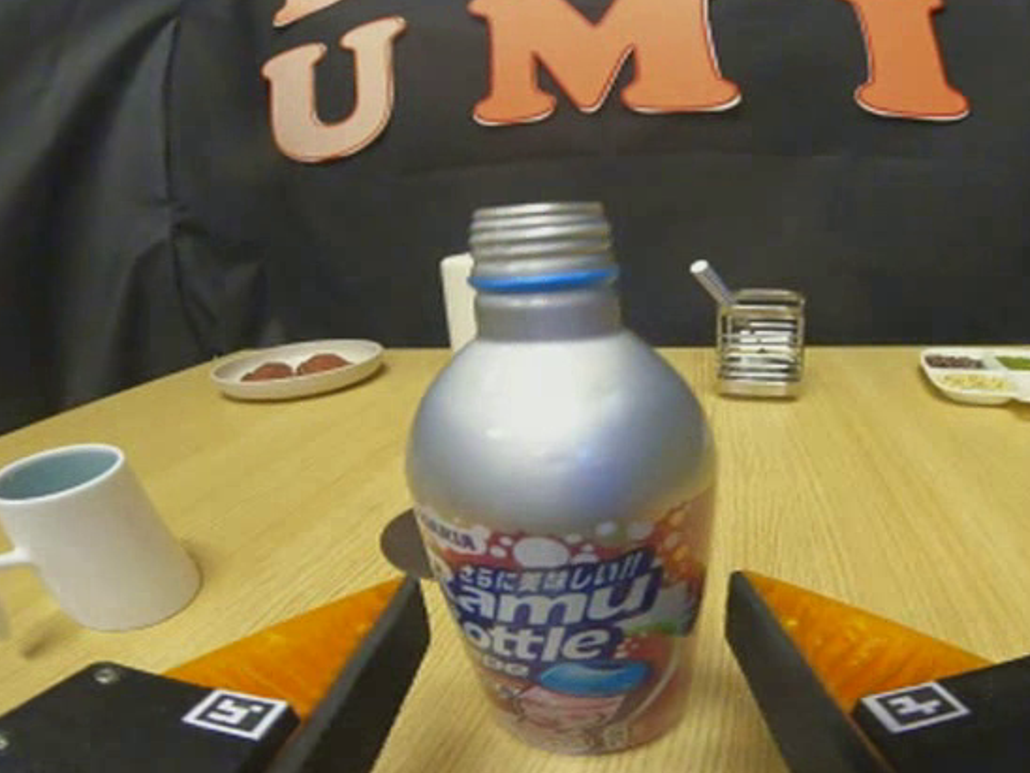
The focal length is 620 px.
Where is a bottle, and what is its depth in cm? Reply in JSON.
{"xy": [562, 452], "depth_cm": 11.6}
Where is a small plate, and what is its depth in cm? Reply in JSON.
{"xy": [228, 367], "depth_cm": 67.3}
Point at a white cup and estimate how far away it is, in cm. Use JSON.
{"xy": [85, 527], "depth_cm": 19.4}
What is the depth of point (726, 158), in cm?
75.4
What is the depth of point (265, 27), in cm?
83.5
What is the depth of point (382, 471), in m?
0.415
